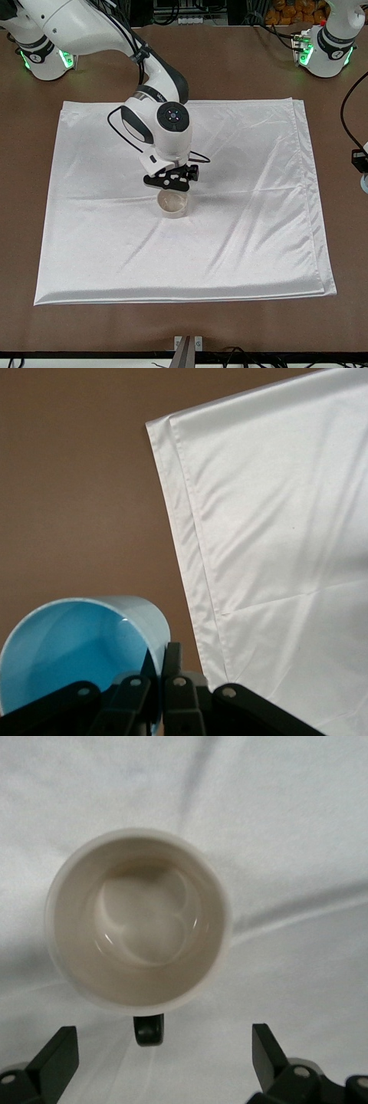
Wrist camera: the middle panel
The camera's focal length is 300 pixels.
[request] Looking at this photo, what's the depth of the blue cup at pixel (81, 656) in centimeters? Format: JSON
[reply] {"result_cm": 19.2}
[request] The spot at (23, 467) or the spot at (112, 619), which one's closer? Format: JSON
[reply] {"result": "spot at (112, 619)"}
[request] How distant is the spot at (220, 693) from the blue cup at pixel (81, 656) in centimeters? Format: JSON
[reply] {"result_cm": 11.6}
